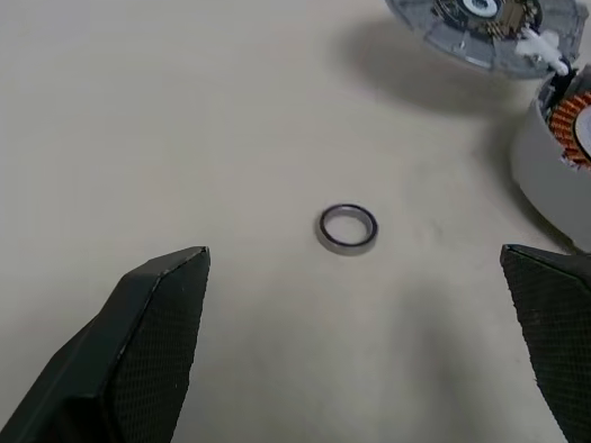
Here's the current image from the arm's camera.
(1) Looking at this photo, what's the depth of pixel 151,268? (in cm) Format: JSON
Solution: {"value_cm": 8.1}
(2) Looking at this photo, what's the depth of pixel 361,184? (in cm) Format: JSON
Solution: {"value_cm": 16.0}
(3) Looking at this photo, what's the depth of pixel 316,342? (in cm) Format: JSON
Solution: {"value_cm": 12.0}
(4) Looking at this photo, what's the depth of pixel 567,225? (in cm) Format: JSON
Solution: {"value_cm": 13.9}
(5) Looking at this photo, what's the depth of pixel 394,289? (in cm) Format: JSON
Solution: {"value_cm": 13.2}
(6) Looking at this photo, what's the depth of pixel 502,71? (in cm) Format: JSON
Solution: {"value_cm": 16.3}
